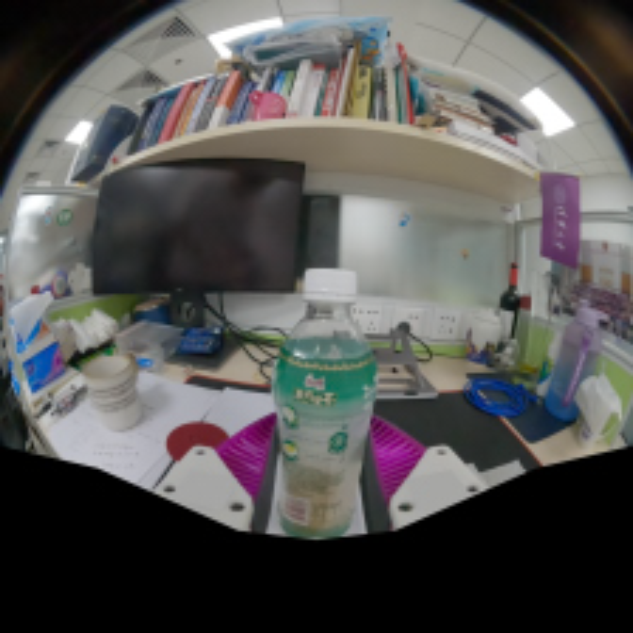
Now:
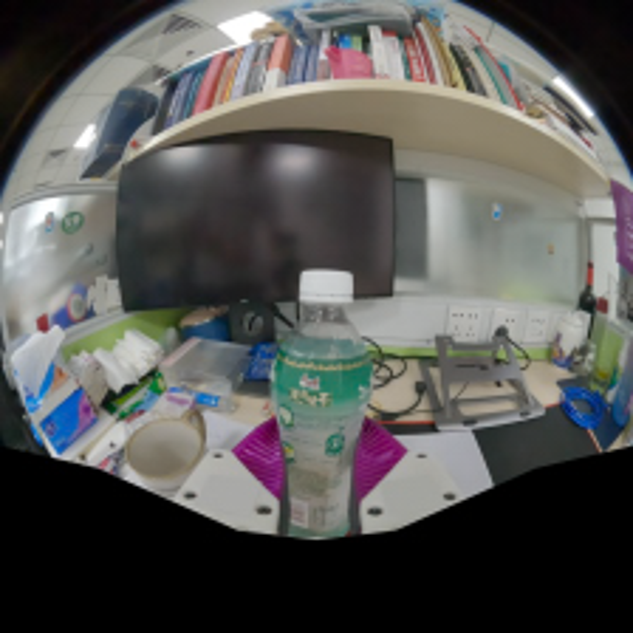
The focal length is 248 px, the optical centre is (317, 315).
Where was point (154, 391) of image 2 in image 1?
[107, 354]
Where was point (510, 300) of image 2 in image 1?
[416, 300]
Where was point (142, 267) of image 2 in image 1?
[110, 259]
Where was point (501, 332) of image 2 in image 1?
[402, 327]
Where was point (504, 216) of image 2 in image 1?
[412, 224]
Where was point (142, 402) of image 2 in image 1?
[98, 361]
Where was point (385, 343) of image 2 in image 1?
[295, 333]
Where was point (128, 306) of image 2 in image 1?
[97, 290]
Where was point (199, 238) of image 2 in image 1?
[152, 240]
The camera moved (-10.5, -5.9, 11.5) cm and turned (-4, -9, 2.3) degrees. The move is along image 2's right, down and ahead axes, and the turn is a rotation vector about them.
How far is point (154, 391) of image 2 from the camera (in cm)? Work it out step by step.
Match in image 1: (107, 354)
Lens distortion: too large to triangulate
Estimated depth ≈ 36.4 cm
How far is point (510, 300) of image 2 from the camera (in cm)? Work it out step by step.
Match in image 1: (416, 300)
Lens distortion: too large to triangulate
Estimated depth ≈ 45.6 cm
